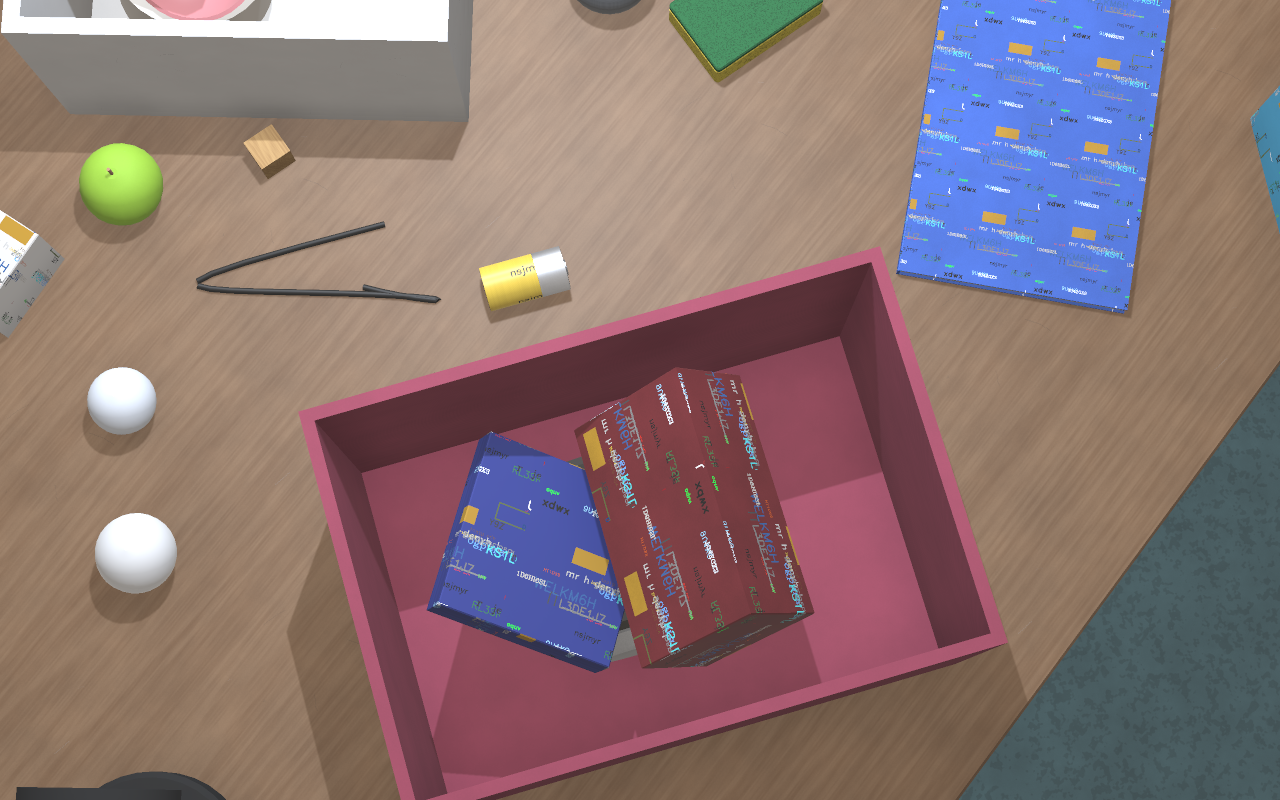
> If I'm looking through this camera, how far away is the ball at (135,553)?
4.7 ft
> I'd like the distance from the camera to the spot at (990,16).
5.1 ft
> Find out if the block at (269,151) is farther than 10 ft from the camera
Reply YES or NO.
NO
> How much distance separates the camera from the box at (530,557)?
4.4 ft
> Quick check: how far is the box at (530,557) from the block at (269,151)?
1.3 ft
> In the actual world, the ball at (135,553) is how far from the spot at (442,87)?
1.3 ft
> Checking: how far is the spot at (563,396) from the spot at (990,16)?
1.5 ft
